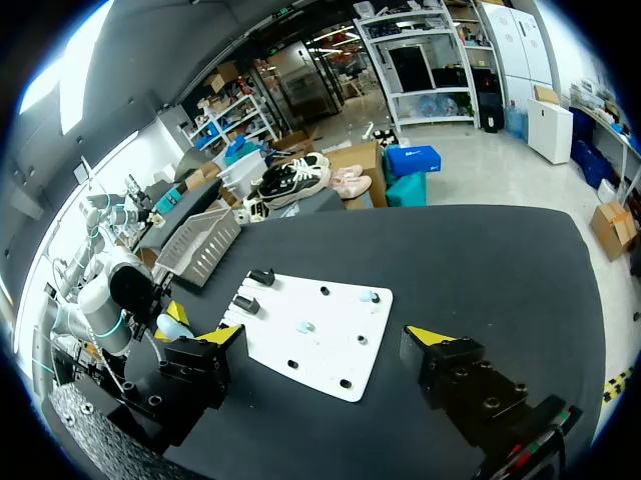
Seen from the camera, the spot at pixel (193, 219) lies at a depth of 0.72 meters.
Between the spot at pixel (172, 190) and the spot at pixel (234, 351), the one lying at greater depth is the spot at pixel (172, 190).
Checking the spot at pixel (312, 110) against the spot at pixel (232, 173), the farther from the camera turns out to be the spot at pixel (312, 110).
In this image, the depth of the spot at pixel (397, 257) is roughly 0.32 meters.
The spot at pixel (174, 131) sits 3.38 meters from the camera.
